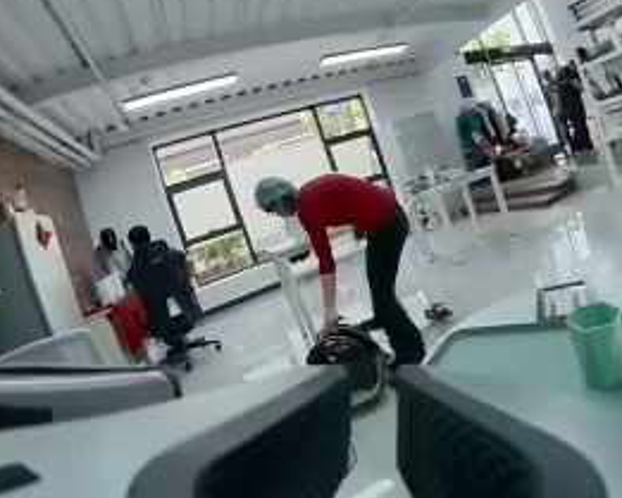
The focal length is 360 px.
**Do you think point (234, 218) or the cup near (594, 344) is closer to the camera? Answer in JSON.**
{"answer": "cup near (594, 344)"}

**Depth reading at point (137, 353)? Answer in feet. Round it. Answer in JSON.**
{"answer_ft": 10}

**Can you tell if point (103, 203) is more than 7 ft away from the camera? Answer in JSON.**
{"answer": true}

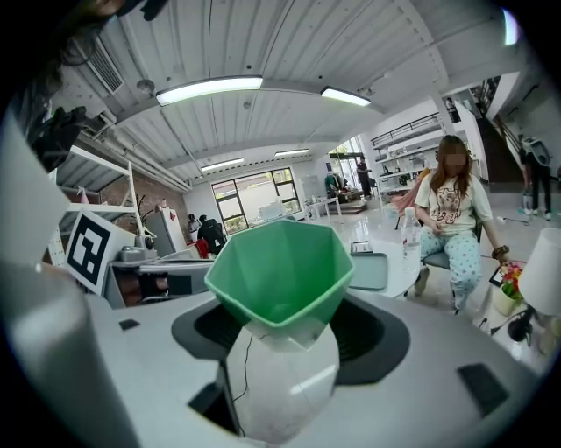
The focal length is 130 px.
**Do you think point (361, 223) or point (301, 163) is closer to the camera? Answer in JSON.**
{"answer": "point (361, 223)"}

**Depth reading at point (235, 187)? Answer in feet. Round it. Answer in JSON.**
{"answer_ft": 15}

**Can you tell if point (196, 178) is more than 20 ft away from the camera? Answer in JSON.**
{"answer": false}

